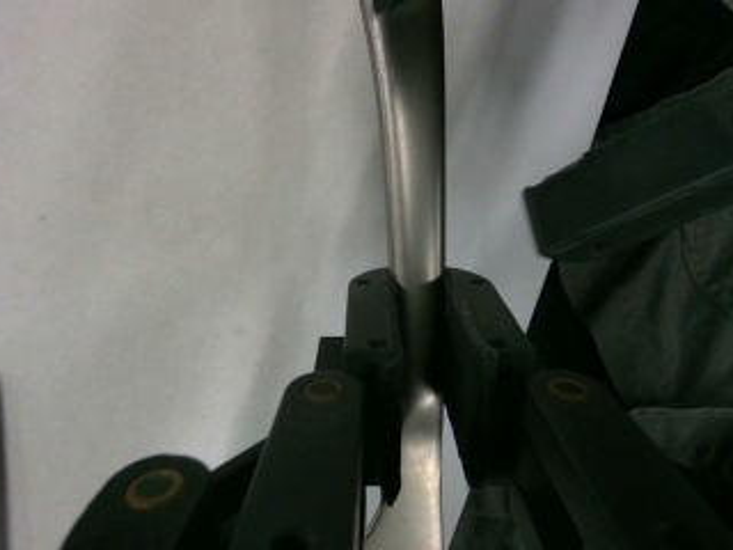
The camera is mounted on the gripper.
Prompt: Less than 4 centimetres from the camera: is that where the knife at 411,173 is?
Response: no

Prompt: Estimate depth: point 49,131. (Unit: centimetres)
Response: Somewhere near 12.4 centimetres.

Prompt: Please tell me the depth of point 434,175 as seen from the camera. (Unit: centimetres)
Response: About 8.6 centimetres.

Prompt: Checking: how far is the knife at 411,173 from point 434,175? (Unit: centimetres)
Response: 0.4 centimetres or so.

Prompt: Point 674,88 vs point 269,134: is the first one farther from the camera?
Response: yes

Prompt: the depth at point 459,177? (Unit: centimetres)
Response: I'd estimate 15.3 centimetres.

